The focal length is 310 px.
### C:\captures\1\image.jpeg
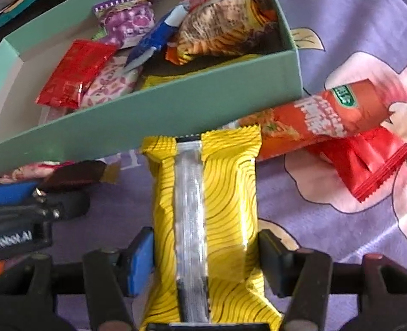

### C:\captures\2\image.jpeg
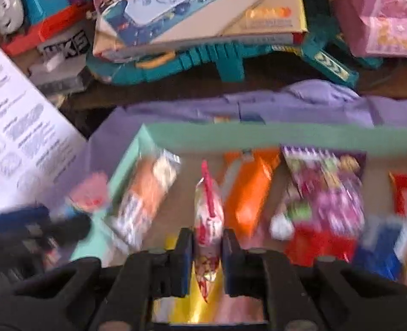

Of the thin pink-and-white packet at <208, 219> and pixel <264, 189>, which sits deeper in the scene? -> pixel <264, 189>
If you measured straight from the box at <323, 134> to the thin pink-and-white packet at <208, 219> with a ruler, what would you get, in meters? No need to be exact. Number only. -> 0.22
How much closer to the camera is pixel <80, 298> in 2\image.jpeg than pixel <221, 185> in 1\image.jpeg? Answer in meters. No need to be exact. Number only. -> 0.06
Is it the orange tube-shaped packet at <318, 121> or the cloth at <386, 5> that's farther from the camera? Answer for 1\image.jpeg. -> cloth
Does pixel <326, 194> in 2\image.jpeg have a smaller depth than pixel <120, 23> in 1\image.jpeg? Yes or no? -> Yes.
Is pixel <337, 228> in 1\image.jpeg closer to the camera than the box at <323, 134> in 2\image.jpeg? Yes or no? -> Yes.
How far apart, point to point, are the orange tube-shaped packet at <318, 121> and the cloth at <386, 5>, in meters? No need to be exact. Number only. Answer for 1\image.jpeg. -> 0.18
